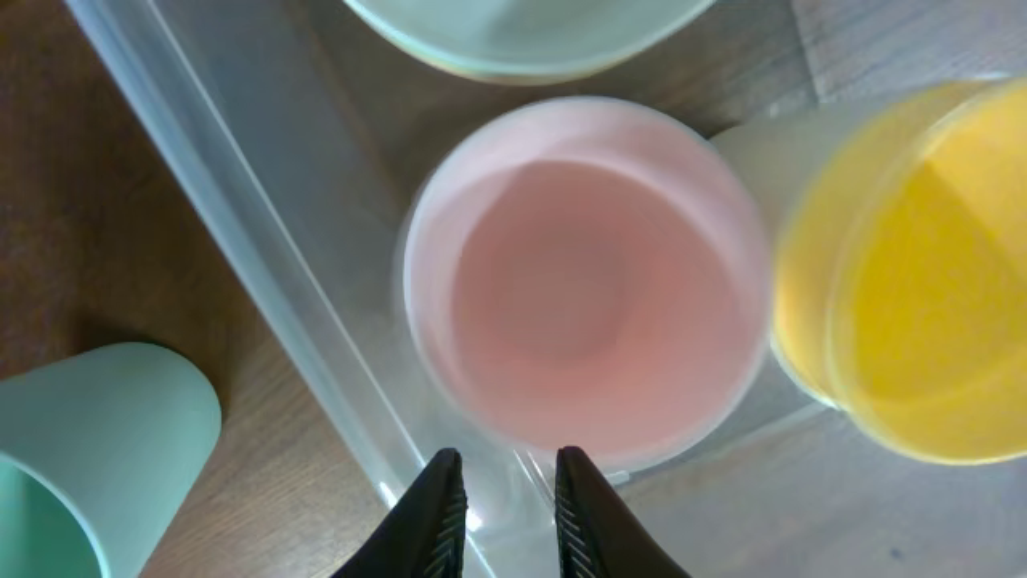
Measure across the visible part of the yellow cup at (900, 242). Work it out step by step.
True span: about 6.8 cm
Edges: (900, 98), (900, 451)
Span in the image = 451 - 98 = 353 px
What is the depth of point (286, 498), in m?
0.22
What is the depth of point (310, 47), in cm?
17.5
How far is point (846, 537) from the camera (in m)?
0.24
